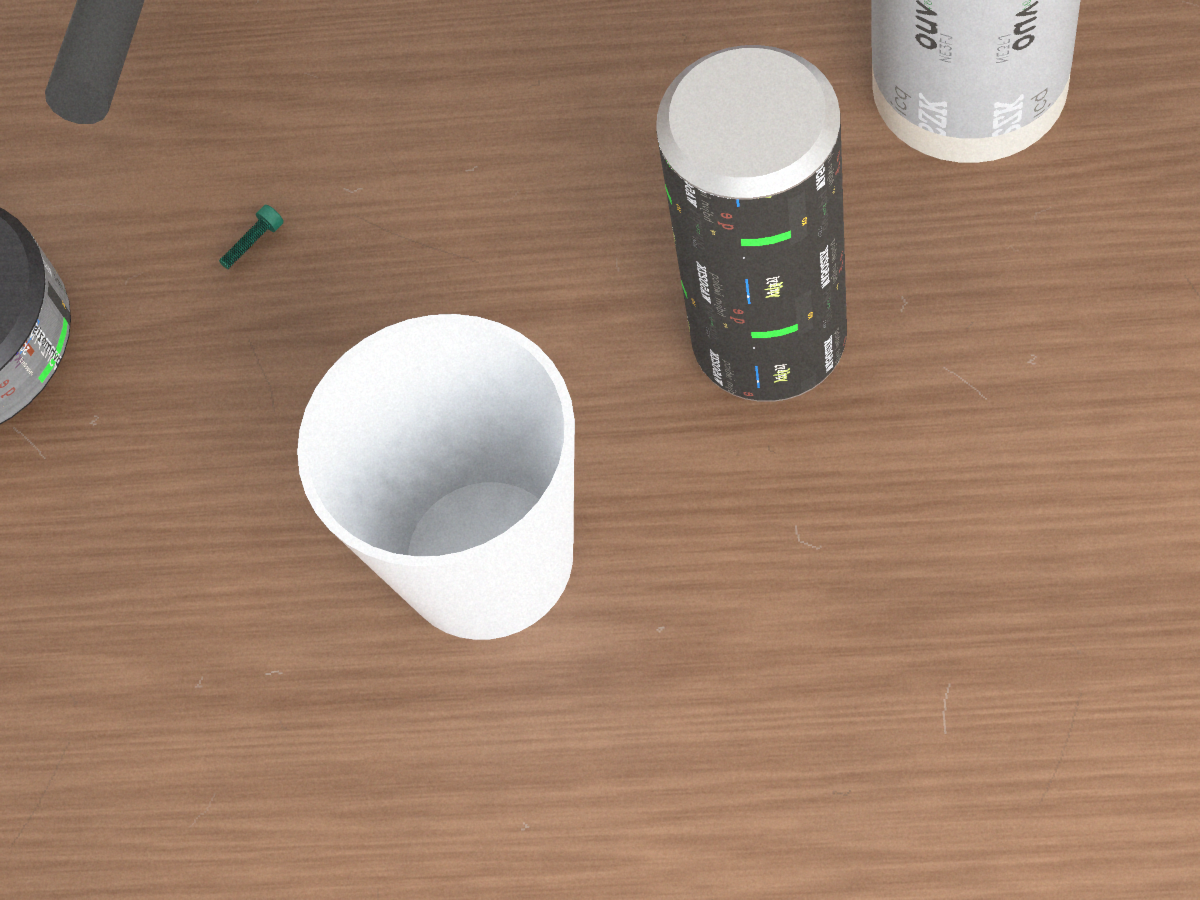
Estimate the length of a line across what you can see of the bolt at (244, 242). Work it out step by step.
Real size ≈ 2.8 cm
Opposite edges: (222, 265), (276, 211)
Size in pixels = sqrt((276 - 222)^2 + (265 - 211)^2) = 76 px
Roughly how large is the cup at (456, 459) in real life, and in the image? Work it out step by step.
Real size ≈ 10.2 cm
Opposite edges: (344, 354), (571, 567)
Size in pixels = sqrt((571 - 344)^2 + (567 - 354)^2) = 311 px
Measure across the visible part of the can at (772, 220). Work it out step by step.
Real size ≈ 5.1 cm
Opposite edges: (674, 237), (842, 209)
Size in pixels = sqrt((842 - 674)^2 + (237 - 209)^2) = 170 px
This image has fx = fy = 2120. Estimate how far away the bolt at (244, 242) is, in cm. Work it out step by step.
Depth = focal length * real size / size in pixels = 2120 * 2.8 / 76 = 78.1 cm
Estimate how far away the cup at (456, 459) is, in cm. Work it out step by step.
Depth = focal length * real size / size in pixels = 2120 * 10.2 / 311 = 69.5 cm
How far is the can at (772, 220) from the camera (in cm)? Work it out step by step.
Depth = focal length * real size / size in pixels = 2120 * 5.1 / 170 = 63.6 cm
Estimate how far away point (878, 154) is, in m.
0.753
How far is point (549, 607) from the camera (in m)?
0.689
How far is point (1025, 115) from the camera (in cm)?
72.8
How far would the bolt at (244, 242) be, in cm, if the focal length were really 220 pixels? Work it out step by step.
Depth = focal length * real size / size in pixels = 220 * 2.8 / 76 = 8.1 cm
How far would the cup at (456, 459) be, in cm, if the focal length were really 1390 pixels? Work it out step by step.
Depth = focal length * real size / size in pixels = 1390 * 10.2 / 311 = 45.6 cm
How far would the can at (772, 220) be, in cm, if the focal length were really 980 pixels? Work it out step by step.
Depth = focal length * real size / size in pixels = 980 * 5.1 / 170 = 29.4 cm
